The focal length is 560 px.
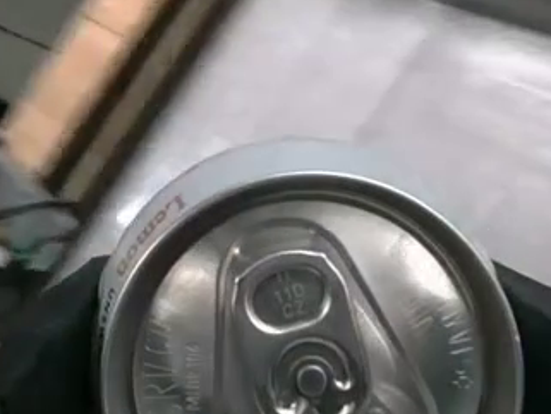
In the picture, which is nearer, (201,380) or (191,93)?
(201,380)

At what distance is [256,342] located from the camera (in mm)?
74

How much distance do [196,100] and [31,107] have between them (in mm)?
223

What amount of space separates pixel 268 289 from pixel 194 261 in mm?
10

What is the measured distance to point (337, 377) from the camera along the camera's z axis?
2.91 inches

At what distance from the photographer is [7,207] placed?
503 millimetres

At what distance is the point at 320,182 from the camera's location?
0.076 metres

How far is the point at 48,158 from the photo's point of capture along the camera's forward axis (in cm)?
53.3

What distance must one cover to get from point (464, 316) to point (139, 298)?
1.71 inches

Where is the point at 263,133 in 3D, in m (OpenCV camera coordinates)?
(-0.010, -0.058, 0.439)

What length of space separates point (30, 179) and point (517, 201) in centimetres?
42.0

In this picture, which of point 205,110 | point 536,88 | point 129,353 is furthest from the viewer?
point 205,110

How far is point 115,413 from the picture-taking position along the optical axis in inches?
2.85

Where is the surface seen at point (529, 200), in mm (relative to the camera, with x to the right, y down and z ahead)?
(148, -4, 338)

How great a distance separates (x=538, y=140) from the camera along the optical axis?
34.7 cm

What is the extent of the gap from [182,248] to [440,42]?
367mm

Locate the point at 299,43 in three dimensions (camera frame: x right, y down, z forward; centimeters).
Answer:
(1.9, -13.2, 45.2)

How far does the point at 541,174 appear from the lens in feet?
1.113

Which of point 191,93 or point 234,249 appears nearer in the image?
point 234,249

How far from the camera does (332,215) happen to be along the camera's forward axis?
0.076 meters

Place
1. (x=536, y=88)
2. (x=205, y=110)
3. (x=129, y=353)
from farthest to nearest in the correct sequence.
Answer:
1. (x=205, y=110)
2. (x=536, y=88)
3. (x=129, y=353)

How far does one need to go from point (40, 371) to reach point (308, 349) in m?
0.034

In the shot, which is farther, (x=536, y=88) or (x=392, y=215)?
(x=536, y=88)
